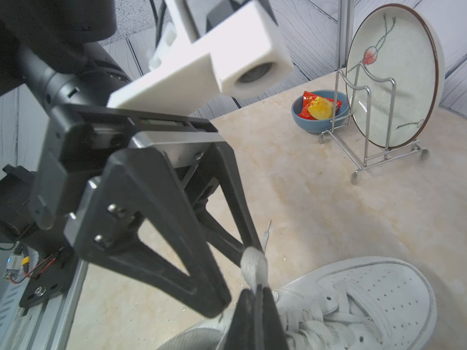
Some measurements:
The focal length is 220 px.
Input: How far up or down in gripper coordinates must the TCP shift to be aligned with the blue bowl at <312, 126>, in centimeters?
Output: 3.1 down
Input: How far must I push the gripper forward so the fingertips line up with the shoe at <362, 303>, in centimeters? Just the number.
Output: 5.5
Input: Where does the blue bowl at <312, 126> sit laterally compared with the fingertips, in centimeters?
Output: 10.7 to the right
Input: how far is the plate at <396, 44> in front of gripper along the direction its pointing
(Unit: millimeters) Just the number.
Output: 250
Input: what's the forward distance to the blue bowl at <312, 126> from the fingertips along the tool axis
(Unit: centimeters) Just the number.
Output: 34.8
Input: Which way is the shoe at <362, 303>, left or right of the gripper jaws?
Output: right
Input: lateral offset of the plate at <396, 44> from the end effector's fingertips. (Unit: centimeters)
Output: 17.6 to the right
